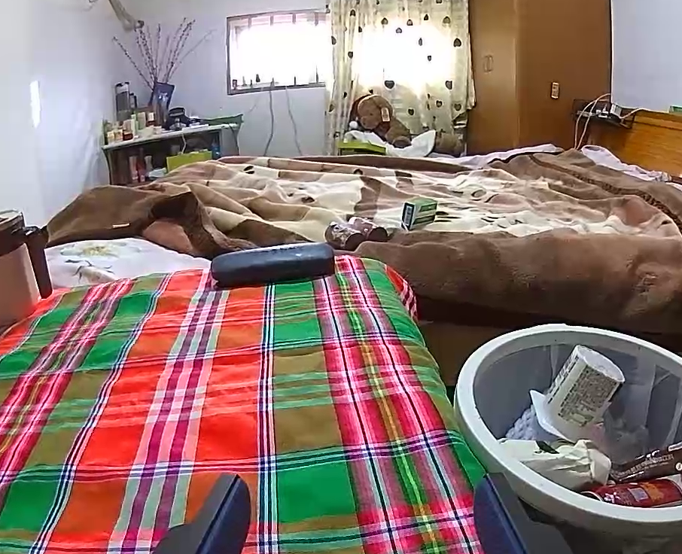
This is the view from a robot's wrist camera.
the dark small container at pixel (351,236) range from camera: 0.90 metres
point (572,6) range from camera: 1.85 metres
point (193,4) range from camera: 2.47 metres
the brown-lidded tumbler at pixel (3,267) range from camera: 0.47 metres
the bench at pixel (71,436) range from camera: 0.28 metres
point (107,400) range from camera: 0.32 metres
